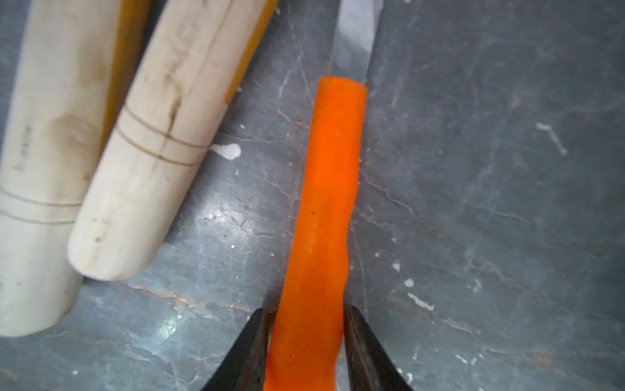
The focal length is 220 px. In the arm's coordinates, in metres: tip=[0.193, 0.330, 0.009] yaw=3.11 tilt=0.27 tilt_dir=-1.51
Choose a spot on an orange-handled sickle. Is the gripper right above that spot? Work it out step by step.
Orange-handled sickle: pixel (296, 367)
Spot straight below the gripper: (308, 320)
Offset right in the picture: about -0.004 m
Offset up in the picture: about -0.005 m
Picture right, in the arm's axes = (cos(yaw), sin(yaw)) = (cos(3.11), sin(3.11)) = (-1.000, 0.032)
Picture up, in the arm's axes = (-sin(yaw), cos(yaw)) = (-0.032, -1.000)
Move = offset right * picture right + offset up * picture up = -0.004 * (-1.000, 0.032) + (-0.005) * (-0.032, -1.000) = (0.004, 0.005) m
Goal = tip + move = (0.193, 0.330) + (0.004, 0.005) = (0.197, 0.335) m
Distance to move = sqrt(0.004^2 + 0.005^2) = 0.006 m
Lined up (within 0.02 m)? 0.006 < 0.02, so yes
